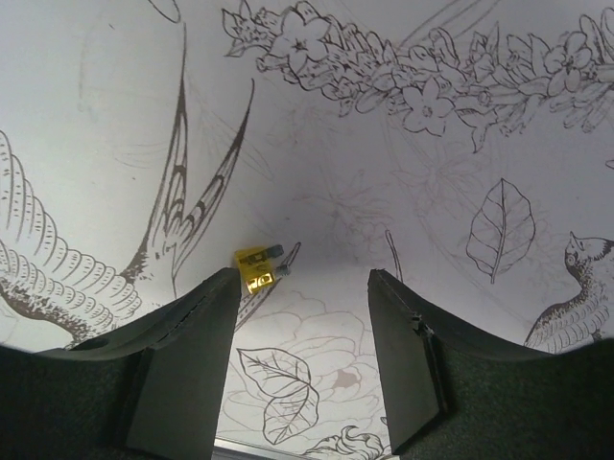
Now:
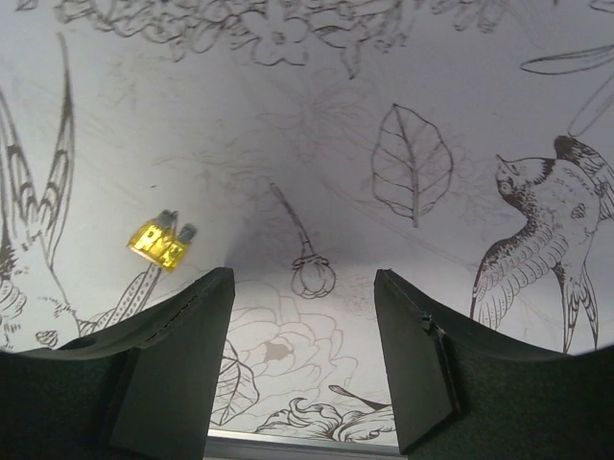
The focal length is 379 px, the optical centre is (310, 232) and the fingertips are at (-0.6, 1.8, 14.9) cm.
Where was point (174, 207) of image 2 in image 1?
[298, 239]
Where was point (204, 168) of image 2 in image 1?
[336, 208]
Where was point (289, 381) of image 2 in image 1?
[348, 409]
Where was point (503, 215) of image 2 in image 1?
[563, 282]
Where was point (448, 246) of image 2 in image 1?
[513, 303]
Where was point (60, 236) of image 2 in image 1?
[192, 250]
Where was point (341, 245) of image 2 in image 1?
[427, 291]
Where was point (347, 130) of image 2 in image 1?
[460, 194]
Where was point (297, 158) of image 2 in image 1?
[414, 212]
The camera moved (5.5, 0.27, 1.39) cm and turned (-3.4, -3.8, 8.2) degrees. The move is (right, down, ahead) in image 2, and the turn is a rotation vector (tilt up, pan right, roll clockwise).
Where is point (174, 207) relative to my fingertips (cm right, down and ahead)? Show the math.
Same point in image 1: (298, 239)
Lens distortion: small
With the camera's turn undone = (298, 239) rotated by (3.4, 3.8, -8.2) degrees = (323, 216)
Parallax in x = 323 − 174 = 149 px
Pixels from centre = 323 − 310 = 13 px
Depth = (focal length × move right − pixels from centre × move ahead) / parallax = (379 × 5.5 − 13 × 1.39) / 149 = (2084.5 − 18.07) / 149 = 2066.43 / 149 = 13.9 cm
Right of the camera = (x − centre x) × depth / focal length = (174 − 310) × 13.9 / 379 = -5.0 cm
Down from the camera = (y − centre y) × depth / focal length = (207 − 232) × 13.9 / 379 = -0.9 cm
From the fingertips = (right, down, depth) − fingertips = (-5.0, -0.9, 13.9) − (-0.6, 1.8, 14.9) = (-4.4, -2.7, -1.0) cm
Between the fingers? no
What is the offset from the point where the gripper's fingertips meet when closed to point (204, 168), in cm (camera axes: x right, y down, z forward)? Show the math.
Same point in image 1: (336, 208)
Lens distortion: small
With the camera's turn undone = (336, 208) rotated by (3.4, 3.8, -8.2) degrees = (356, 180)
Parallax in x = 356 − 204 = 152 px
Pixels from centre = 356 − 310 = 46 px
Depth = (focal length × move right − pixels from centre × move ahead) / parallax = (379 × 5.5 − 46 × 1.39) / 152 = (2084.5 − 63.94) / 152 = 2020.56 / 152 = 13.3 cm
Right of the camera = (x − centre x) × depth / focal length = (204 − 310) × 13.3 / 379 = -3.7 cm
Down from the camera = (y − centre y) × depth / focal length = (168 − 232) × 13.3 / 379 = -2.2 cm
From the fingertips = (right, down, depth) − fingertips = (-3.7, -2.2, 13.3) − (-0.6, 1.8, 14.9) = (-3.1, -4.0, -1.6) cm
Between the fingers? no
